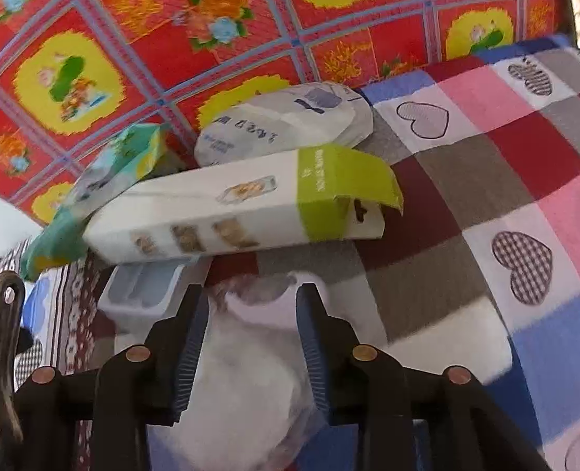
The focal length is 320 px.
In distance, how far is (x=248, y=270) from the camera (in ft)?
0.81

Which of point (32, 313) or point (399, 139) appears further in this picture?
point (32, 313)

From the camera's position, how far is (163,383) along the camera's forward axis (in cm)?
7.2

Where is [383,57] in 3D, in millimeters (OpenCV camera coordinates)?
(104, -184, 291)

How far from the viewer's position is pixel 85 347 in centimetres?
25.8

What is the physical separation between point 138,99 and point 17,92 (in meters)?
0.14

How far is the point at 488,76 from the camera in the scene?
0.26m

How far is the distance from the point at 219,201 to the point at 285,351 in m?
0.10

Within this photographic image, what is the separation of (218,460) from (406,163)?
26.0 centimetres

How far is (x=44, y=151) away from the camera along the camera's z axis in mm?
290

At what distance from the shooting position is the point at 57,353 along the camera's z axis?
0.27 m

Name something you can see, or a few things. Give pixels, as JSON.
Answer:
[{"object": "clear plastic bag", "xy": [248, 403]}]

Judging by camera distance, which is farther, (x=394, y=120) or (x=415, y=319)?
(x=394, y=120)

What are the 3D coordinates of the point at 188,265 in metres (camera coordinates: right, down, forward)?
(-0.073, 0.023, 0.225)

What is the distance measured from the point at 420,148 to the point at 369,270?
11.5 cm

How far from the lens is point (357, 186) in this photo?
18.0 centimetres

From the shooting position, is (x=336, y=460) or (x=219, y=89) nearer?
(x=336, y=460)

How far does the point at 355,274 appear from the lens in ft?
0.72
